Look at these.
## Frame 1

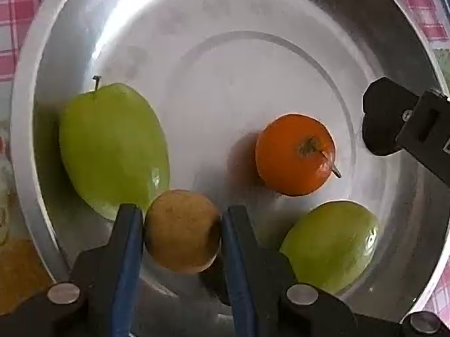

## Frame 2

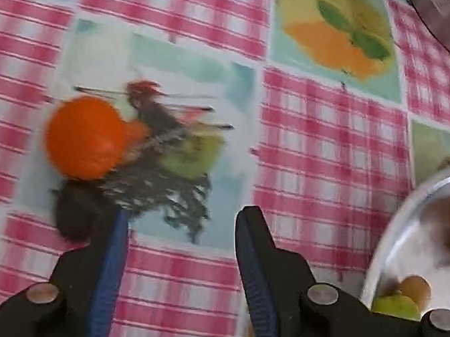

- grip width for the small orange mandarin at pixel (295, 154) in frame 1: 36 mm
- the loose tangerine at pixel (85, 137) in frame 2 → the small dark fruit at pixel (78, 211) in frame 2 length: 33 mm
